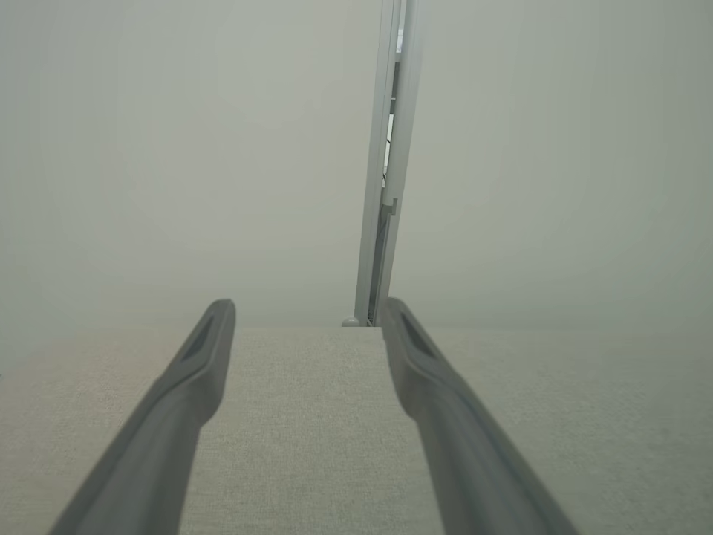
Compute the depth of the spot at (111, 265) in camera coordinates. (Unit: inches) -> approx. 25.8 in
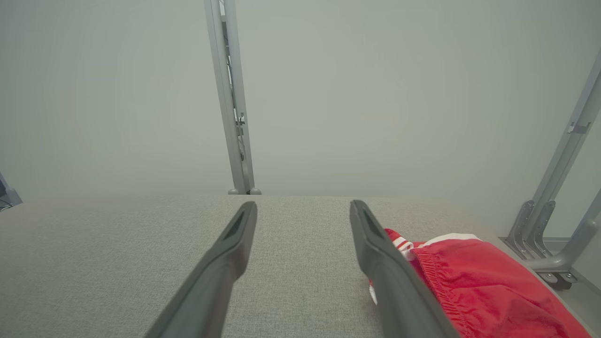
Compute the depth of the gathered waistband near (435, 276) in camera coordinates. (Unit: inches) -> approx. 8.9 in
